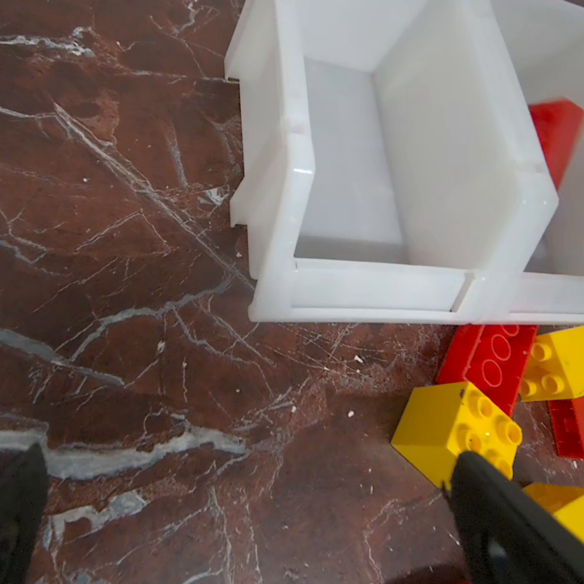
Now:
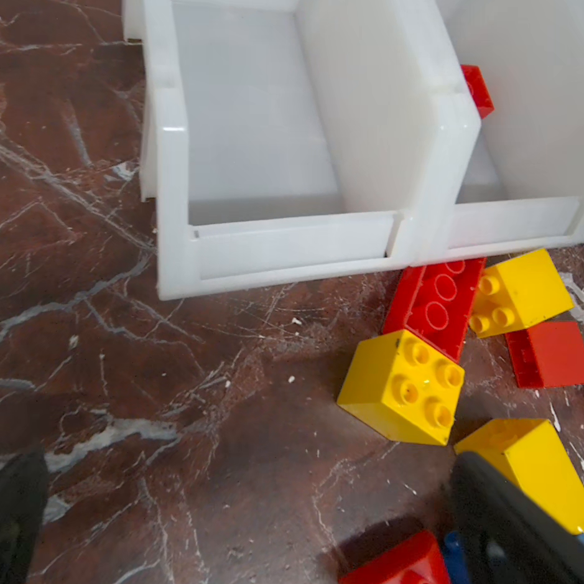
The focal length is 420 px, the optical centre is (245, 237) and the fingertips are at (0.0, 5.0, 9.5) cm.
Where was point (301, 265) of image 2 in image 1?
[376, 307]
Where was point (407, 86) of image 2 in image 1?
[492, 159]
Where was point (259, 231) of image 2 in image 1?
[347, 270]
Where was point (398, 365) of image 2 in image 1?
[463, 414]
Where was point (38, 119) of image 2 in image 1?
[145, 138]
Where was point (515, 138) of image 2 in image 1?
[570, 217]
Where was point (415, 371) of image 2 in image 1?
[478, 423]
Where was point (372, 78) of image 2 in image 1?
[454, 146]
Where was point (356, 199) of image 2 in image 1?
[421, 253]
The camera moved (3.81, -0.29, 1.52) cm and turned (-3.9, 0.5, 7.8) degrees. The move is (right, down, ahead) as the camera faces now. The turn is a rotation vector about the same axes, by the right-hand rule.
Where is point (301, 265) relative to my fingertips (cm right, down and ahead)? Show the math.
Match in image 1: (376, 307)
Lens distortion: small
With the camera's turn undone = (376, 307) rotated by (3.9, -0.5, -7.8) degrees = (377, 260)
Parallax in x = 377 - 301 = 76 px
Pixels from centre = 377 - 245 = 132 px
Depth = (focal length * move right - pixels from centre * move ahead) / parallax = (420 * 3.81 - 132 * 1.52) / 76 = (1600.2 - 200.64) / 76 = 1399.56 / 76 = 18.4 cm
Right of the camera = (x - centre x) * depth / focal length = (301 - 245) * 18.4 / 420 = 2.5 cm
Down from the camera = (y - centre y) * depth / focal length = (265 - 237) * 18.4 / 420 = 1.2 cm
From the fingertips = (right, down, depth) - fingertips = (2.5, 1.2, 18.4) - (0.0, 5.0, 9.5) = (2.5, -3.8, 8.9) cm
Between the fingers? no
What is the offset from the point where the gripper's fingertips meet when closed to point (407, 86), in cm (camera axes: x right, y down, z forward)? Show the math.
Match in image 1: (492, 159)
Lens distortion: small
With the camera's turn undone = (492, 159) rotated by (3.9, -0.5, -7.8) degrees = (476, 96)
Parallax in x = 476 - 407 = 69 px
Pixels from centre = 476 - 245 = 231 px
Depth = (focal length * move right - pixels from centre * move ahead) / parallax = (420 * 3.81 - 231 * 1.52) / 69 = (1600.2 - 351.12) / 69 = 1249.08 / 69 = 18.1 cm
Right of the camera ≈ 7.0 cm
Down from the camera ≈ -6.1 cm
From the fingertips = (right, down, depth) - fingertips = (7.0, -6.1, 18.1) - (0.0, 5.0, 9.5) = (7.0, -11.1, 8.6) cm
Between the fingers? no
